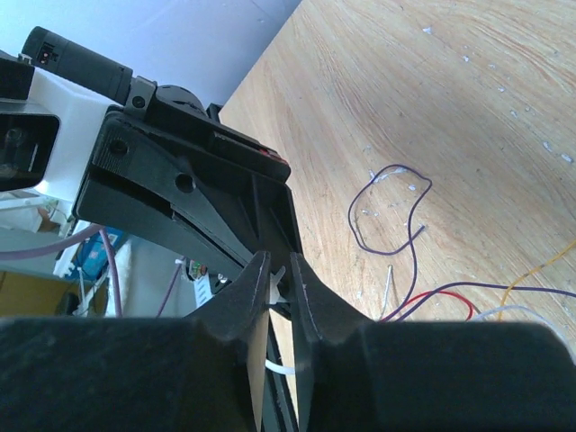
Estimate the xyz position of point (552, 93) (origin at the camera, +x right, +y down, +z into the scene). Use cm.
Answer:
(18.8, -9.0, 25.1)

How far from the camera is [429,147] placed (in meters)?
0.312

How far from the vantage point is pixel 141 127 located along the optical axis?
164mm

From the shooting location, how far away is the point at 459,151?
0.950ft

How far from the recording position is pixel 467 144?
0.939ft

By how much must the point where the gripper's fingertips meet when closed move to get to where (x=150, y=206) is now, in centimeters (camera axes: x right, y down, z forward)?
(-6.1, -2.3, 1.9)

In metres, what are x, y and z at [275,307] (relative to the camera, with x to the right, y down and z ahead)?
(-0.006, 0.039, 0.156)

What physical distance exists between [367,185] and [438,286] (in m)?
0.124

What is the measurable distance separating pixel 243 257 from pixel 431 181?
20.6 cm

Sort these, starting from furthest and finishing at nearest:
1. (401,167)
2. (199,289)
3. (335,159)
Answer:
(199,289)
(335,159)
(401,167)

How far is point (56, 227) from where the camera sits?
134.9cm

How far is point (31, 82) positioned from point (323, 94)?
13.64 inches

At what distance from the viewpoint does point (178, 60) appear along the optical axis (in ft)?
2.103

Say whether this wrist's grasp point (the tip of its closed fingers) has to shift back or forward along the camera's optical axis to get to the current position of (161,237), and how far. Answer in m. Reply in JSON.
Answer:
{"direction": "forward", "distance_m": 0.024}

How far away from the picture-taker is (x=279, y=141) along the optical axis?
0.494 meters

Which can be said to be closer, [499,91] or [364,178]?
[499,91]

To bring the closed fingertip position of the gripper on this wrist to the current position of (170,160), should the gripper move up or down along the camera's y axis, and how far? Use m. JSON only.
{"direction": "up", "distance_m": 0.044}

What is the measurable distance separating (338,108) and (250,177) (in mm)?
264

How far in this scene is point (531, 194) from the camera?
0.790 feet

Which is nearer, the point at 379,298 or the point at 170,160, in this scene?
the point at 170,160

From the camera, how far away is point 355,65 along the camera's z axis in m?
0.422

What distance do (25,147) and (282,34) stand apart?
0.518m

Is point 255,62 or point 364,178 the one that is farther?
point 255,62

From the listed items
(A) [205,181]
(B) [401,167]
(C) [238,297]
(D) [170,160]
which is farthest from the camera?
(B) [401,167]

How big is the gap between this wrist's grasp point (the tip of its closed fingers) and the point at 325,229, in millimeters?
232

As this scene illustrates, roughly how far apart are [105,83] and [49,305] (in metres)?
3.533

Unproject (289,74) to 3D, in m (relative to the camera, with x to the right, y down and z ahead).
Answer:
(-0.001, -0.216, 0.529)
